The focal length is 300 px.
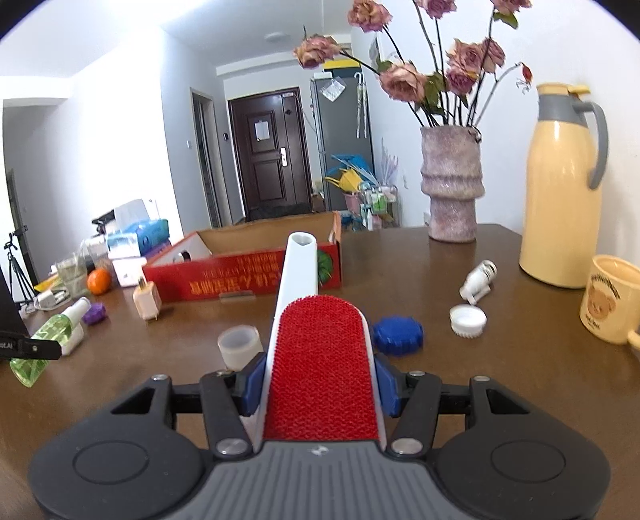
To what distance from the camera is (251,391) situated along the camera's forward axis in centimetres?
9.1

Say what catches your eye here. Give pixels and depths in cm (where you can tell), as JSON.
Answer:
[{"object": "blue ridged cap", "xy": [398, 335], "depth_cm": 28.9}, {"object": "clear round cap", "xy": [239, 345]}]

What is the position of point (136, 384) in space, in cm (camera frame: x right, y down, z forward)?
(-20.9, 10.8, 27.6)

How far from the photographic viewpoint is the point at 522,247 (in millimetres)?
416

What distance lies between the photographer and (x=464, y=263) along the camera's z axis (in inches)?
18.49

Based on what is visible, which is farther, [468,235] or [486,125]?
[486,125]

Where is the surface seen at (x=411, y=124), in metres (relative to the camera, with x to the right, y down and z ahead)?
(0.521, -0.961, 1.494)

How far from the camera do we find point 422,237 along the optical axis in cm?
62.1

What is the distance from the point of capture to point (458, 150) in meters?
0.478

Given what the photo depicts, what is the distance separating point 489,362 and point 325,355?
219mm

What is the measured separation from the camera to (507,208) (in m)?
0.723

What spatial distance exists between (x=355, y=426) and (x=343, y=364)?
0.088ft

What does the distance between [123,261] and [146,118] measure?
2.631 meters

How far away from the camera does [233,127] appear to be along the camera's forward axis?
4174mm

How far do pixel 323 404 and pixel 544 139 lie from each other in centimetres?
46.6

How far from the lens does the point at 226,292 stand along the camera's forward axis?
1.460ft

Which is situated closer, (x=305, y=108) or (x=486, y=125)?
(x=486, y=125)

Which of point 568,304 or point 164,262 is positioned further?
point 164,262
